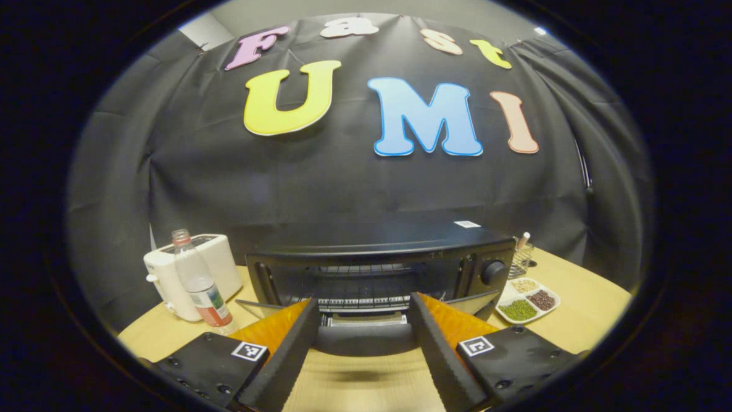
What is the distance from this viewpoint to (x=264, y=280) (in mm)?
223

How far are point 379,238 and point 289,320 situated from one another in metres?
0.18

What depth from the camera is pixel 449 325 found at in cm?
8.8

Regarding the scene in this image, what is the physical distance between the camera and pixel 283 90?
0.52m

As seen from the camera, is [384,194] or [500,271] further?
[384,194]

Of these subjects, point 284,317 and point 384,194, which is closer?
point 284,317

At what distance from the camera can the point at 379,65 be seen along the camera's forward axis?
53.2 cm

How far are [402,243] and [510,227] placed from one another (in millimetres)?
584

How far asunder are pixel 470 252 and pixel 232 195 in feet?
2.12

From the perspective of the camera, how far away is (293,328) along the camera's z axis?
8.9 centimetres

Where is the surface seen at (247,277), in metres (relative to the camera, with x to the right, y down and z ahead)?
(-0.364, 0.248, 0.490)

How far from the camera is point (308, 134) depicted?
534 millimetres

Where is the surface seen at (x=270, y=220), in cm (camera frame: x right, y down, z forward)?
(-28.8, 4.7, 54.7)

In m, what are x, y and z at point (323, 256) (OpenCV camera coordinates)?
(-0.048, 0.064, 0.210)

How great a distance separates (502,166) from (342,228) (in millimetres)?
607

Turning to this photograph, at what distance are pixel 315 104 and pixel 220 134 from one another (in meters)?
0.35

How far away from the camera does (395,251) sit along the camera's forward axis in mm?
212

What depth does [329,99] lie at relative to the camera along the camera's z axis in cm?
52.4

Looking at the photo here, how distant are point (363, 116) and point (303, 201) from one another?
1.114 feet

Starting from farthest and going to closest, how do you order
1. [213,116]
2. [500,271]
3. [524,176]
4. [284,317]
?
[524,176], [213,116], [500,271], [284,317]

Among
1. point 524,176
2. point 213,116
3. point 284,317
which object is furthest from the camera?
point 524,176

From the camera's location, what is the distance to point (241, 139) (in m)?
0.51
